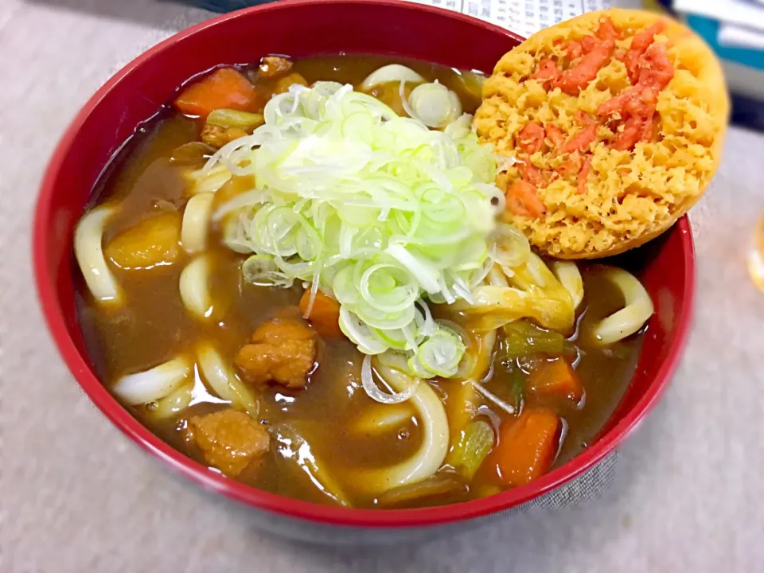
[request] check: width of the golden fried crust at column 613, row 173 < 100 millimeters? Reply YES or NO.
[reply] YES
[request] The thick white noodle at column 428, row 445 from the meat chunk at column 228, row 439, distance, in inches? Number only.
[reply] 2
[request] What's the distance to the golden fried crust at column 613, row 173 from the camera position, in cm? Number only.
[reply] 29
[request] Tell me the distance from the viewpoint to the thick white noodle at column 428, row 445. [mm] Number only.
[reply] 278
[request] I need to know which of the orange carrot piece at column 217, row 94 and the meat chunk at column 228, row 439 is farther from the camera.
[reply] orange carrot piece
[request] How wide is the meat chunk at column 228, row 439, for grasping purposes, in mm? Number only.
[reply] 22
